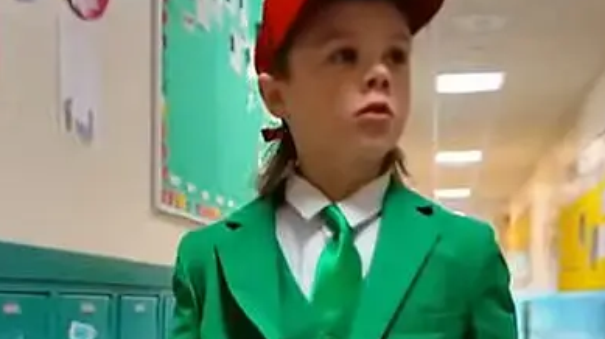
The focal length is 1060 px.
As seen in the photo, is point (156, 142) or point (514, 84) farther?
point (514, 84)

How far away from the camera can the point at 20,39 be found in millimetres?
1041

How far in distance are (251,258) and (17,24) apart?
1.21 ft

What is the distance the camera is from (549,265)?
28.6ft

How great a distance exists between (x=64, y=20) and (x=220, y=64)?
3.00ft

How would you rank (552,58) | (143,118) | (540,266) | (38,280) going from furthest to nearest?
(540,266) → (552,58) → (143,118) → (38,280)

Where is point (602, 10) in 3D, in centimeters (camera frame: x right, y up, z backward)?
(140, 74, -491)

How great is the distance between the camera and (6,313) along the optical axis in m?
0.99

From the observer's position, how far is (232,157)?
2.23 m

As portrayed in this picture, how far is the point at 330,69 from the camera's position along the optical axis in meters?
0.85

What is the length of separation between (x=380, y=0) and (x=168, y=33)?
32.3 inches

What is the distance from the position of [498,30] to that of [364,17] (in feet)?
14.7

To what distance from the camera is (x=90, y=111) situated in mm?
1258

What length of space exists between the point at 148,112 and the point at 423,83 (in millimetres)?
4358

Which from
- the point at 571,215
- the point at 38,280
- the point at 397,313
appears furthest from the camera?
the point at 571,215

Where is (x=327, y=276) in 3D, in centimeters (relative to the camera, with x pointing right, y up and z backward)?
(2, -8, -81)

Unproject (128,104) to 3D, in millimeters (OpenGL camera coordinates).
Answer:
(-233, 86, -1434)

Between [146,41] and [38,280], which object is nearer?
[38,280]

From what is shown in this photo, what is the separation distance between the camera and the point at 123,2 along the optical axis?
1422 mm

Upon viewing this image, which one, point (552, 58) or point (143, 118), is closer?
point (143, 118)

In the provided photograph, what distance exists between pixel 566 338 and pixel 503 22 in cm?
291

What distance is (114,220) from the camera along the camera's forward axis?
1373 mm

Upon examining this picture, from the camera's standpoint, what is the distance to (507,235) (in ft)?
41.2
